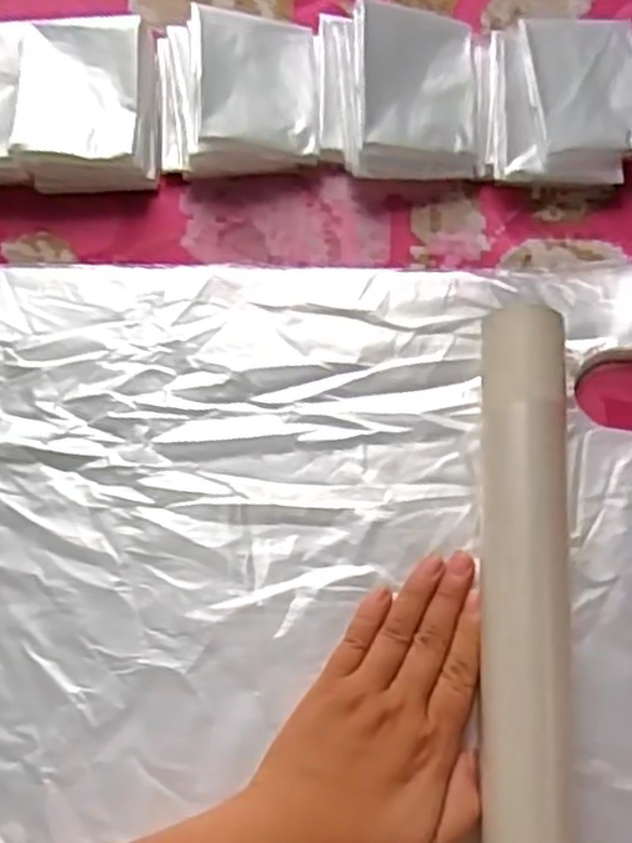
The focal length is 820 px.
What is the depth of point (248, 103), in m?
0.418
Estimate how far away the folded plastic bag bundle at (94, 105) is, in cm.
43.3
